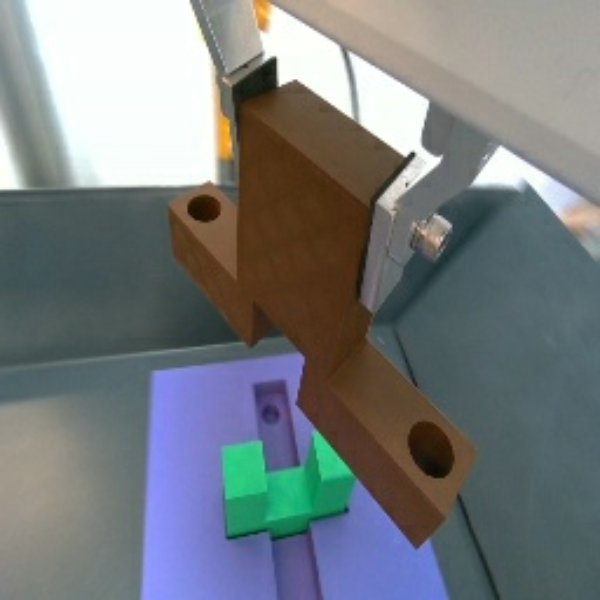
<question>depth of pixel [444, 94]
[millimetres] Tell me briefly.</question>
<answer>About 74 mm.</answer>
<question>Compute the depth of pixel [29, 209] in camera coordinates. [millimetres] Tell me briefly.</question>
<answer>344 mm, roughly.</answer>
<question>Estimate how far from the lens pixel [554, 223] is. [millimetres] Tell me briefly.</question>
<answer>Looks like 396 mm.</answer>
